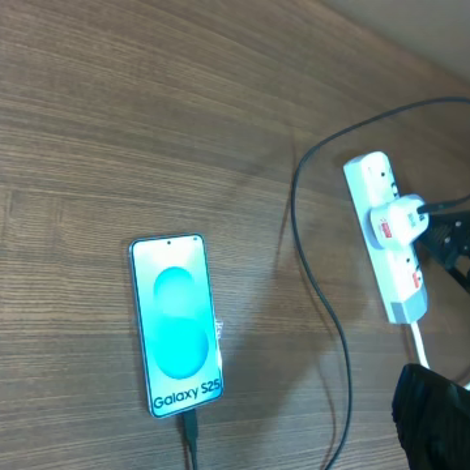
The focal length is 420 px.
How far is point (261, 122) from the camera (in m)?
0.439
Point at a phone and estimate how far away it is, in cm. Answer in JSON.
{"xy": [172, 291], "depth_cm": 36.1}
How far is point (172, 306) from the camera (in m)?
0.360
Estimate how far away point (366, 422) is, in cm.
47.6
